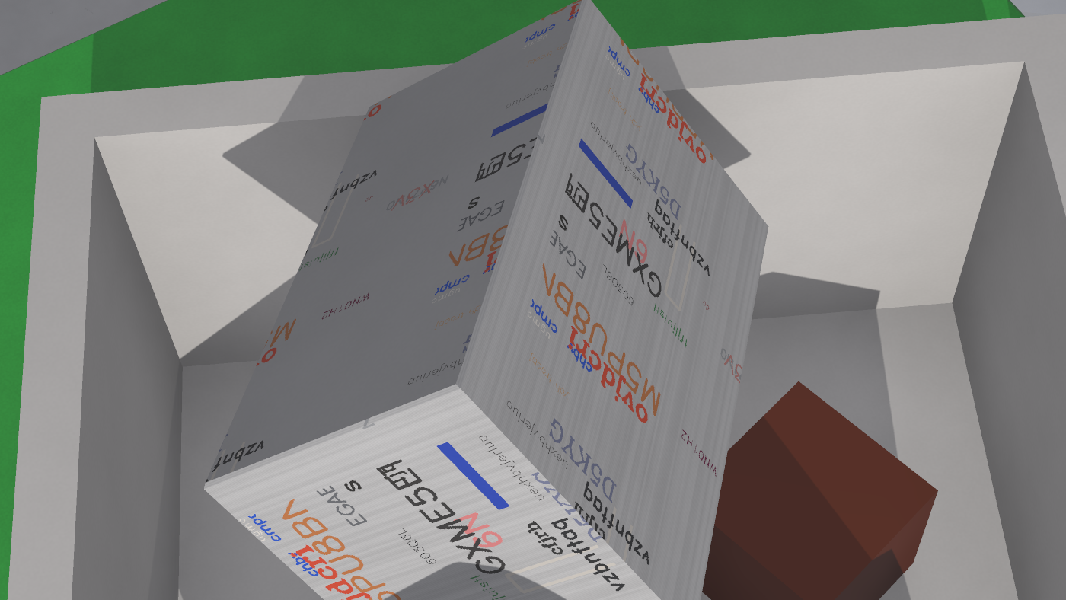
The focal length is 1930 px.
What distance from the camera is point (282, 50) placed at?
2.112 ft

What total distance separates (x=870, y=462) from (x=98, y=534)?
0.20 meters

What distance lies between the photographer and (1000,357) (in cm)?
53.0

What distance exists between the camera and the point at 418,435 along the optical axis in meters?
0.36

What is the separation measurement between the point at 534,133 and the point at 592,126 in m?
0.02

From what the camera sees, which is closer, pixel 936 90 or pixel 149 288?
pixel 936 90

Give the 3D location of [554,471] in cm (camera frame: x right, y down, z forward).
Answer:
(0.4, 3.3, 36.9)

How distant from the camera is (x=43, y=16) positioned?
1.80m

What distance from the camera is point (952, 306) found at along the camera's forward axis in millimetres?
581

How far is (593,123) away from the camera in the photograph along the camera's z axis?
1.398ft

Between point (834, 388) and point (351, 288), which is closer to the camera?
point (351, 288)

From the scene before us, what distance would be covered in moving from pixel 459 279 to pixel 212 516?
19.8 centimetres

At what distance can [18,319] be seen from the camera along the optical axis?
0.59m

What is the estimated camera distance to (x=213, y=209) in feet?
1.67

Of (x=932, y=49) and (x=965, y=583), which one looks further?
(x=965, y=583)

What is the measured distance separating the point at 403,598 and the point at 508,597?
0.076ft

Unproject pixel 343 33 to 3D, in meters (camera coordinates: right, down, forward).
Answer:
(-0.063, -0.089, 0.647)
